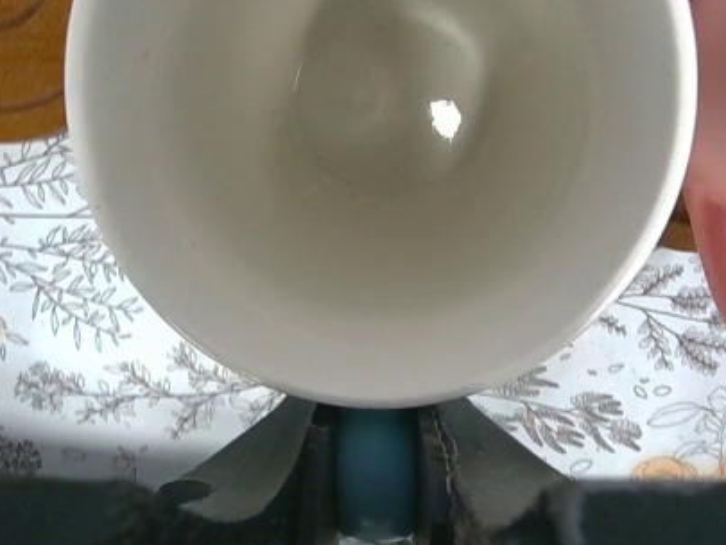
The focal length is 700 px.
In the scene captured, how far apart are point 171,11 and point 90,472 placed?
0.652 feet

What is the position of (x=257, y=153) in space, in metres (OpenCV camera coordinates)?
(-0.020, -0.022, 0.132)

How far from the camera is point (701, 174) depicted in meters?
0.206

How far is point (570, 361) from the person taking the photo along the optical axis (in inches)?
10.09

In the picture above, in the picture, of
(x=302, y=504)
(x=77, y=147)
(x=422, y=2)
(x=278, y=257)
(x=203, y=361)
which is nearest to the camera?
(x=302, y=504)

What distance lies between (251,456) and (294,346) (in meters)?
0.019

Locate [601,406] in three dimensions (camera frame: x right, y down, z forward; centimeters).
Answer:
(8.9, 5.0, 26.0)

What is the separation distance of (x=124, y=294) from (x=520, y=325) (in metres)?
0.176

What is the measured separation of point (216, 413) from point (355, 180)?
127 mm

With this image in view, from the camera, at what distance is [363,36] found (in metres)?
0.149

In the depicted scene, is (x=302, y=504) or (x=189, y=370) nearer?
(x=302, y=504)

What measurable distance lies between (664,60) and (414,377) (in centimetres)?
5.3

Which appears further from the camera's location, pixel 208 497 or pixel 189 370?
pixel 189 370

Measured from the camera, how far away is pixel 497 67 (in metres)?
0.138

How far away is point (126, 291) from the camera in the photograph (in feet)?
0.788

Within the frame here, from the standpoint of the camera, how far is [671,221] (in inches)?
9.35

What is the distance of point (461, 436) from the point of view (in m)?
0.093

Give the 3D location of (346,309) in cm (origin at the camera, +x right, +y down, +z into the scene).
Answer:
(-0.2, 0.6, 10.9)

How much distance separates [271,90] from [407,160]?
34mm

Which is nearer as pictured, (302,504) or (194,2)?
(302,504)

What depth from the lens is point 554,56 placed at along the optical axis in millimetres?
114

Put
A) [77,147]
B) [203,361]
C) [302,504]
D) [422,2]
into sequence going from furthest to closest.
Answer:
[203,361]
[422,2]
[77,147]
[302,504]

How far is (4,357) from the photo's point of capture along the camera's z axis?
0.241m
